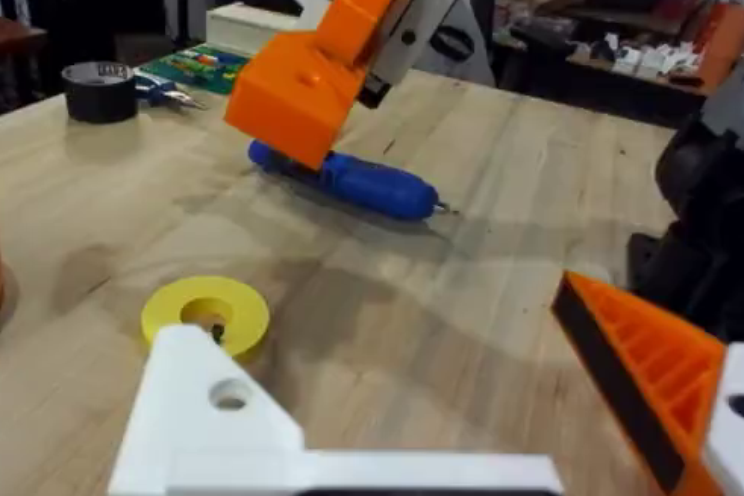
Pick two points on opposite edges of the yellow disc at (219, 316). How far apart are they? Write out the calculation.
Real size: about 8.7 cm
Endpoints: (145, 306), (267, 323)
Size in pixels = sqrt((267 - 145)^2 + (323 - 306)^2) = 123 px
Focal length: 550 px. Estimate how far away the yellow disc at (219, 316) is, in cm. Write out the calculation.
Depth = focal length * real size / size in pixels = 550 * 8.7 / 123 = 38.9 cm
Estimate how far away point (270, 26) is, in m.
0.923
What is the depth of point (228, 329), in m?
0.379
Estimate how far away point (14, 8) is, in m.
2.545
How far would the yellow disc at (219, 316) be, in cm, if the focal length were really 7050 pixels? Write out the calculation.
Depth = focal length * real size / size in pixels = 7050 * 8.7 / 123 = 498.7 cm
